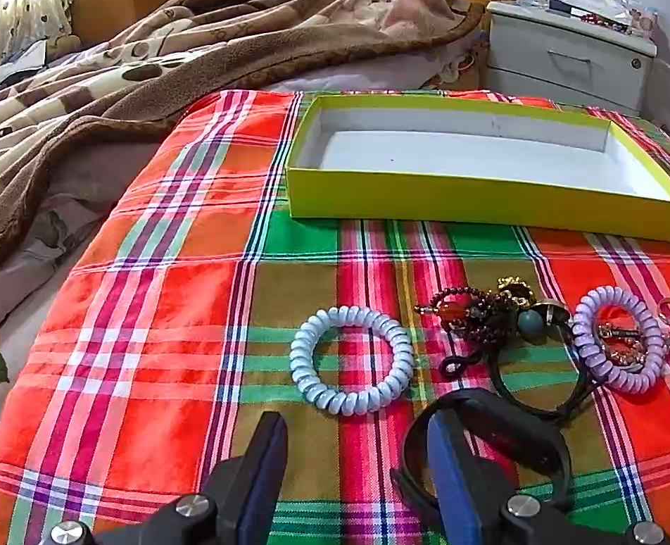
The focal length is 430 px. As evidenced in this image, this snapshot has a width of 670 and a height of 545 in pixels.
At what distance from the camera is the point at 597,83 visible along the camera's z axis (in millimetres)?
774

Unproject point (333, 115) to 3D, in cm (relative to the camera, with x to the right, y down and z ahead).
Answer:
(-0.2, -13.8, 36.4)

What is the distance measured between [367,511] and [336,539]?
15mm

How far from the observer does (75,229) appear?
435 mm

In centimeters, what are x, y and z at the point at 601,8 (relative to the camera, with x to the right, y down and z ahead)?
(65.2, -69.0, 78.8)

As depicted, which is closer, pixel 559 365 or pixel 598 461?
pixel 598 461

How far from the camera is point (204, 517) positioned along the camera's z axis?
7.1cm

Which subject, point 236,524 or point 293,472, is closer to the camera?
point 236,524

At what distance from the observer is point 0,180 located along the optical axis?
18.31 inches

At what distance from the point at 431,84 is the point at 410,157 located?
1.993ft

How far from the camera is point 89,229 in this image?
0.46 m

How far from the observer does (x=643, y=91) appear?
28.24 inches

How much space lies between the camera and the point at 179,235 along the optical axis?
0.848 ft

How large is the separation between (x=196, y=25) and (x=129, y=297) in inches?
48.28

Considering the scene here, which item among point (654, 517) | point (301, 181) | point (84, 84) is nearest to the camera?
point (654, 517)

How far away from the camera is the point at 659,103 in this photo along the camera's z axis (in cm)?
91.1

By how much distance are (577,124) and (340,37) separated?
1.585ft
